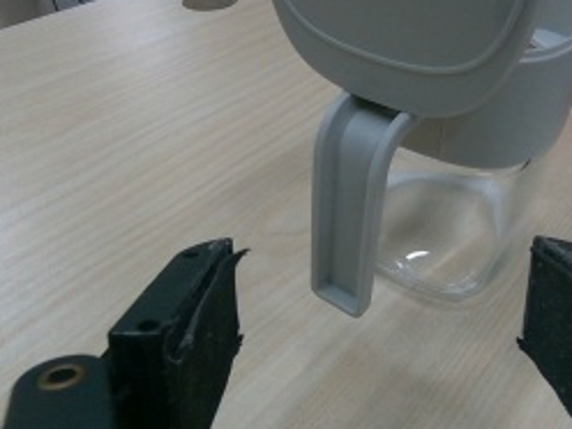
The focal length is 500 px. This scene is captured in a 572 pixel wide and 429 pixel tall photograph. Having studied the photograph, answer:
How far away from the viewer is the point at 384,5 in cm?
11.5

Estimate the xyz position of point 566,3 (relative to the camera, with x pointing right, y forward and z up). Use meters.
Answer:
(0.095, 0.161, 0.072)

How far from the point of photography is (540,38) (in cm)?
16.5

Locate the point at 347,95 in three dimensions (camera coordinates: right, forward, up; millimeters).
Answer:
(17, 139, 33)

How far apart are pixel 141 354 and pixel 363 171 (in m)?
0.08

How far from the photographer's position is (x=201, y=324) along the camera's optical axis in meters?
0.08

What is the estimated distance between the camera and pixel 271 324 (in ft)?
0.65

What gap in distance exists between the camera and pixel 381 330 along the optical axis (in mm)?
190

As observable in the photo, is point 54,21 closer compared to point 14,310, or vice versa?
point 14,310

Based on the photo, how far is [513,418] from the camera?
15.8 cm

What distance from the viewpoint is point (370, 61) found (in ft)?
0.41

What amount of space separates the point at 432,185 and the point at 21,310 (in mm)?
192

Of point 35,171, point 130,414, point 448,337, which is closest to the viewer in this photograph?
point 130,414

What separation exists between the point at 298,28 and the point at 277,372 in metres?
0.12

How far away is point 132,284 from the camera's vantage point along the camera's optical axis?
0.22 meters

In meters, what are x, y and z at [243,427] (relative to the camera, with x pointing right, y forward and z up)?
(-0.014, 0.166, -0.071)

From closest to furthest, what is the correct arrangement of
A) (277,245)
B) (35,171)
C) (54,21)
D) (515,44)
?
(515,44), (277,245), (35,171), (54,21)

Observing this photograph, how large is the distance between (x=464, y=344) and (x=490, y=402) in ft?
0.08

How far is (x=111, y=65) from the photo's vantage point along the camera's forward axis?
1.243ft

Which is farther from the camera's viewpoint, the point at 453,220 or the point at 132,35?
the point at 132,35

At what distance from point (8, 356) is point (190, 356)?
0.15 m

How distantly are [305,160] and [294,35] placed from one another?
0.461ft

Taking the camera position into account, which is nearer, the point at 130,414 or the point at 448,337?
the point at 130,414
